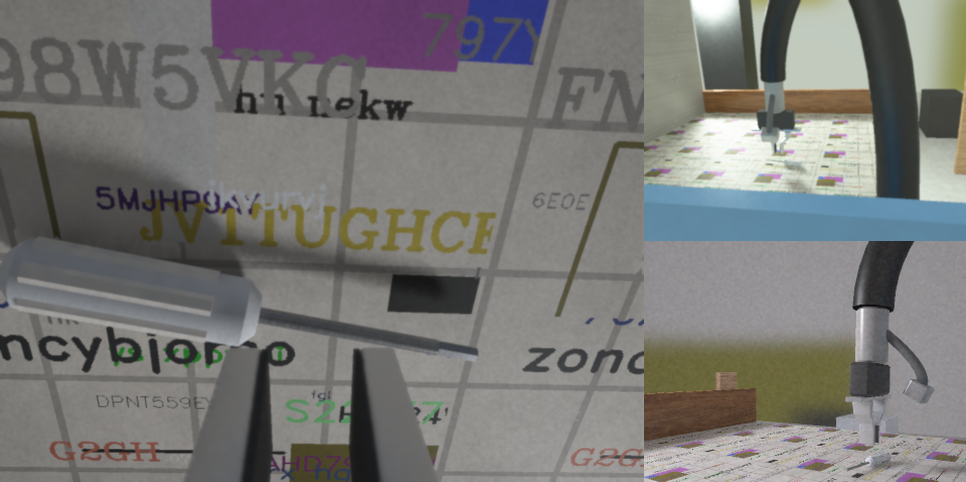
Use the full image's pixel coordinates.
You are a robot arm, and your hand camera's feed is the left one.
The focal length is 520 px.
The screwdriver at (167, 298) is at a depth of 10.4 centimeters.
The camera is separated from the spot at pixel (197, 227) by 11.3 centimeters.
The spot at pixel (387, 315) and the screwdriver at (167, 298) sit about 5.3 centimeters from each other.
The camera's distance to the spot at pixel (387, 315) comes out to 12.7 centimeters.
